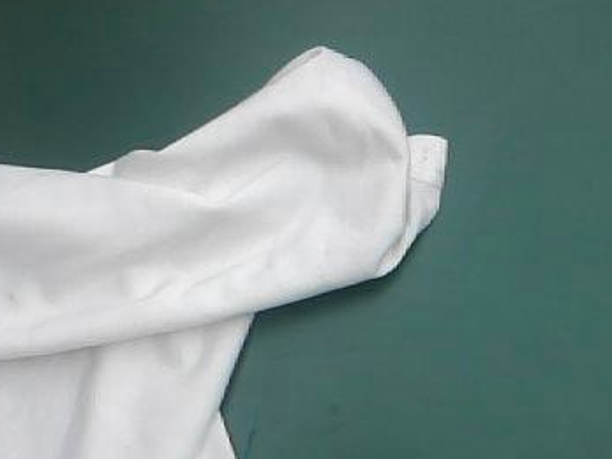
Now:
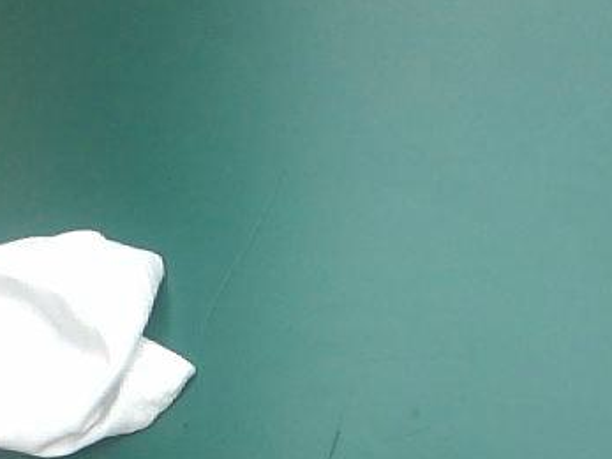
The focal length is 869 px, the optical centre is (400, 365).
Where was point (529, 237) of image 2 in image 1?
[449, 222]
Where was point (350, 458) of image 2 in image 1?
[267, 458]
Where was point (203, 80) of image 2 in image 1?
[97, 58]
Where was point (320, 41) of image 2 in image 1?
[223, 16]
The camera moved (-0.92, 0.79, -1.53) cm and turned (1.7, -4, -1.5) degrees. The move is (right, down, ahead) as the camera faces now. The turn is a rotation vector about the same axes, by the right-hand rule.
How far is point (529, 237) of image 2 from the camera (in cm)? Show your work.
Same point in image 1: (449, 222)
Lens distortion: small
Corrected for the turn = (449, 222) rotated by (-1.7, 4, 1.5) degrees = (513, 250)
Shift in x = 513 - 529 = -16 px
Pixels from centre = 513 - 400 = 113 px
Depth = (focal length * move right - pixels from centre * move ahead) / shift = (869 * (-0.92) - 113 * (-1.53)) / (-16) = (-799.48 - (-172.89)) / (-16) = -626.59 / (-16) = 39.2 cm
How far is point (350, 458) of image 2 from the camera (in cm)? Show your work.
Same point in image 1: (267, 458)
Lens distortion: small
Corrected for the turn = (267, 458) rotated by (-1.7, 4, 1.5) degrees = (325, 481)
Shift in x = 325 - 350 = -25 px
Pixels from centre = 325 - 400 = -75 px
Depth = (focal length * move right - pixels from centre * move ahead) / shift = (869 * (-0.92) - (-75) * (-1.53)) / (-25) = (-799.48 - 114.75) / (-25) = -914.23 / (-25) = 36.6 cm
